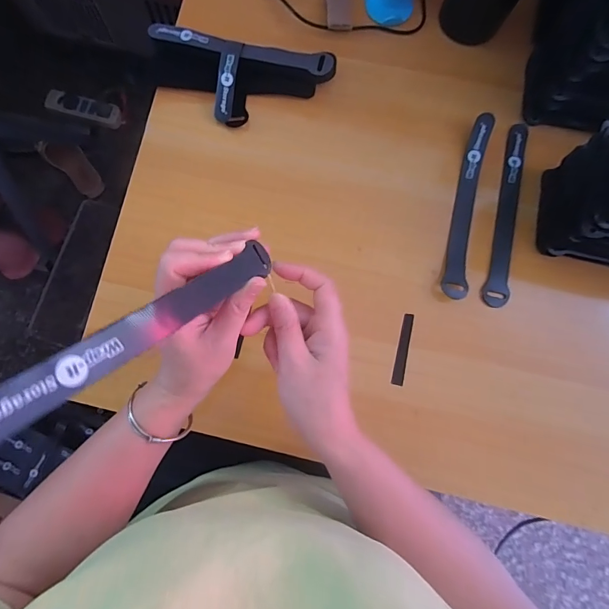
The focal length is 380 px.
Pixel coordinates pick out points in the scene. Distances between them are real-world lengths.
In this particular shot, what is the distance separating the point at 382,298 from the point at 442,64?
11.50 inches

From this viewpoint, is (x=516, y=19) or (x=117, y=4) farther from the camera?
(x=117, y=4)

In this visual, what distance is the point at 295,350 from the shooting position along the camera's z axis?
0.895 ft

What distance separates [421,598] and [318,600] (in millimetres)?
58

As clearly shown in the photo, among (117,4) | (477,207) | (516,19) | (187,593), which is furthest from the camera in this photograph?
(117,4)

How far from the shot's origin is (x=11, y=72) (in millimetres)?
900

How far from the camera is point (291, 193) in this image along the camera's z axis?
1.356ft

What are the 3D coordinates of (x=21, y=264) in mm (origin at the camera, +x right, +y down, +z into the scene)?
(-597, -86, 750)

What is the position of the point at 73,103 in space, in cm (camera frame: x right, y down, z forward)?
(-58.7, -51.3, 89.5)

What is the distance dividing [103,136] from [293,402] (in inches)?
37.74

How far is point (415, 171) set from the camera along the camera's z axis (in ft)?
1.417

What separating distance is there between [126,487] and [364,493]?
0.580ft

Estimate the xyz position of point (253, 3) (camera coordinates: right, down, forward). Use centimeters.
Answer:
(-6.3, -36.9, 44.7)

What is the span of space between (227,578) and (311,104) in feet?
1.433

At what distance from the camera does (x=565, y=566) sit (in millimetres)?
973

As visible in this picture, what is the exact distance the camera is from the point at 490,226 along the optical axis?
1.391ft

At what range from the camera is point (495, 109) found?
0.445 m

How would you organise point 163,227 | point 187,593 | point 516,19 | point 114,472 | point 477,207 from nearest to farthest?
point 187,593
point 114,472
point 163,227
point 477,207
point 516,19

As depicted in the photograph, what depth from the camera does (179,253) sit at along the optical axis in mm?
237

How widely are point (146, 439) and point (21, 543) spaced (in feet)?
0.387

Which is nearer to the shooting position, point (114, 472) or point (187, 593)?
point (187, 593)

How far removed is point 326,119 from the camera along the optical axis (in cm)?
43.3
